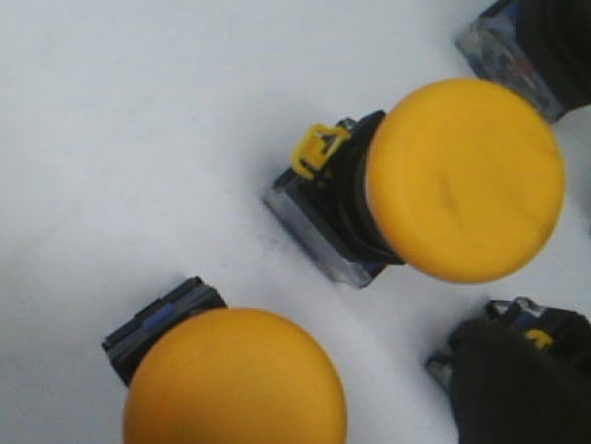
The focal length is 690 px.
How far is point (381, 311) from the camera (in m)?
0.200
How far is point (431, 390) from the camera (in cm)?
20.1
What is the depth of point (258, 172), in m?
0.196
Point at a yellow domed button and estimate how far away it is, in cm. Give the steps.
Position in the image: (235, 419)
Opposite edges: (125, 424), (345, 424)
Size in pixels = 345 - 125 = 220 px
Actual size: about 3.7 cm
Depth = focal length * actual size / size in pixels = 690 * 3.7 / 220 = 11.6 cm
